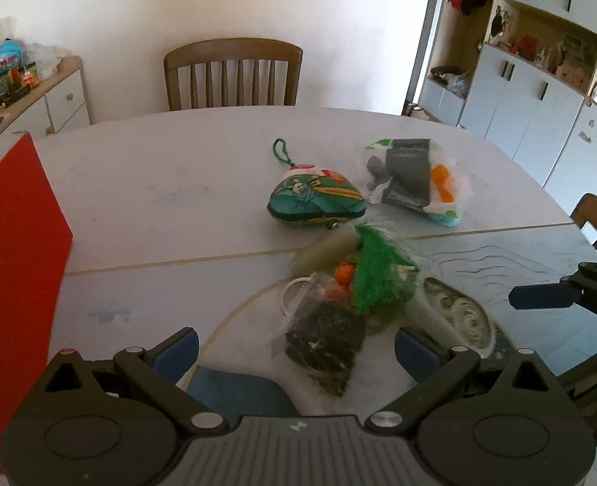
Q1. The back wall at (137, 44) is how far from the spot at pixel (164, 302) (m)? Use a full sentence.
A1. Taking depth into account, the spot at pixel (164, 302) and the back wall at (137, 44) are 0.998m apart.

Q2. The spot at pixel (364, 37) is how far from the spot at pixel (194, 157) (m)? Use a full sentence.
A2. Taking depth into account, the spot at pixel (194, 157) and the spot at pixel (364, 37) are 0.981m apart.

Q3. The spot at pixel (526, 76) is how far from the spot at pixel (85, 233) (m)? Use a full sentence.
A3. Taking depth into account, the spot at pixel (85, 233) and the spot at pixel (526, 76) are 2.365m apart.

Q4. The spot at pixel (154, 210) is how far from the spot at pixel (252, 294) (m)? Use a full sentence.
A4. Taking depth into account, the spot at pixel (252, 294) and the spot at pixel (154, 210) are 0.124m apart.

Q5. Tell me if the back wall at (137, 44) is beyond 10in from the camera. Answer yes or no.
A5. Yes

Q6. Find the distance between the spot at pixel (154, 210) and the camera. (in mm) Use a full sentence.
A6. Relative to the camera, the spot at pixel (154, 210) sits at a depth of 247mm.

